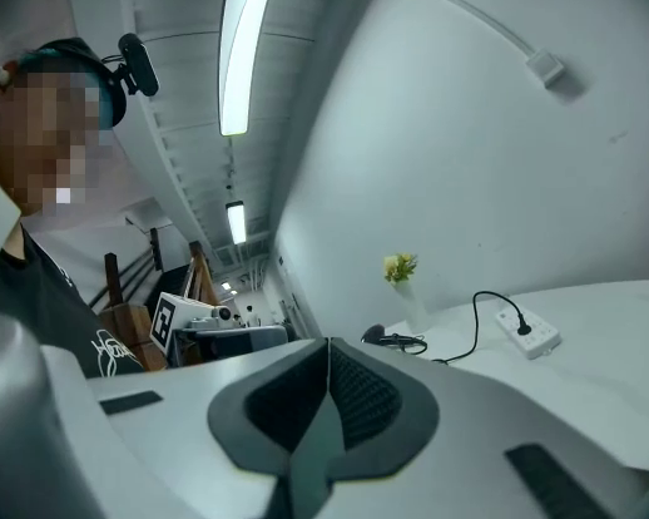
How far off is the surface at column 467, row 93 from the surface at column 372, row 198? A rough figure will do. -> 0.70 metres.
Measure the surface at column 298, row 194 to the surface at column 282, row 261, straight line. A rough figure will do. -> 1.76 metres.
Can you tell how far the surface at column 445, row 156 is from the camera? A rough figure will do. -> 0.61 metres.
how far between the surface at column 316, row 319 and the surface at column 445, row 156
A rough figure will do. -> 2.63 metres.
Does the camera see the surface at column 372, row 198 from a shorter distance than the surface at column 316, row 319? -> Yep.
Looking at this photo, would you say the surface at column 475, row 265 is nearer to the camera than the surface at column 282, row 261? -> Yep.
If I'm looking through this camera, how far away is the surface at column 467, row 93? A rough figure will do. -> 0.42 metres.
